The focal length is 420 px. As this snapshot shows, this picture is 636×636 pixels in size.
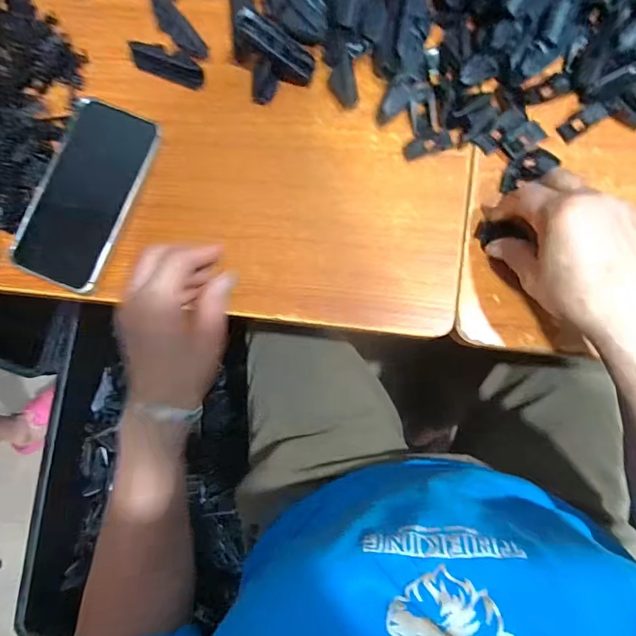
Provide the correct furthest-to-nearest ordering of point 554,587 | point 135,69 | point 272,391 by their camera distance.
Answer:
point 272,391 → point 135,69 → point 554,587

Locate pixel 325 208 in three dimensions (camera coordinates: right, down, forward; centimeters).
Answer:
(0.6, -9.6, 38.4)

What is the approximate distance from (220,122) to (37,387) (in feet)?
2.80

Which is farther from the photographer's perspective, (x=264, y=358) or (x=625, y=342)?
(x=264, y=358)

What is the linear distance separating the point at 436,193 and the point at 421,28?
133 millimetres

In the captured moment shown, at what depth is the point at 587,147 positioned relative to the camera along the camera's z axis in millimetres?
377

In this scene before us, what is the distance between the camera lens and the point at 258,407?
0.50 m

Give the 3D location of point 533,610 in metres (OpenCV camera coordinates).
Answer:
(0.108, 0.147, 0.199)

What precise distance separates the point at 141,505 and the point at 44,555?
547mm

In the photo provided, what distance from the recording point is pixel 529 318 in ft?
1.17

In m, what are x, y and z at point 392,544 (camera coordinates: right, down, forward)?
(0.046, 0.142, 0.249)

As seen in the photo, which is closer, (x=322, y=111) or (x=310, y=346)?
(x=322, y=111)

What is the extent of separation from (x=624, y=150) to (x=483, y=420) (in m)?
0.31

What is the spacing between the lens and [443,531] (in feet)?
0.84

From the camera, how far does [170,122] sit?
1.299 ft

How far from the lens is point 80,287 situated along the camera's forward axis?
1.200 feet

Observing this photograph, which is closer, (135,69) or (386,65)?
(386,65)

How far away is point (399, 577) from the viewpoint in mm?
227

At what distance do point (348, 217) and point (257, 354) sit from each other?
0.22m

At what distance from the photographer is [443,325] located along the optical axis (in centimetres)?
36.2

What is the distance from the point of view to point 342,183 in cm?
38.5

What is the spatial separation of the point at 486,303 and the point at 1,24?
1.735ft

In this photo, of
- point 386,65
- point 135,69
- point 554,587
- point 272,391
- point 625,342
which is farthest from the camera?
point 272,391
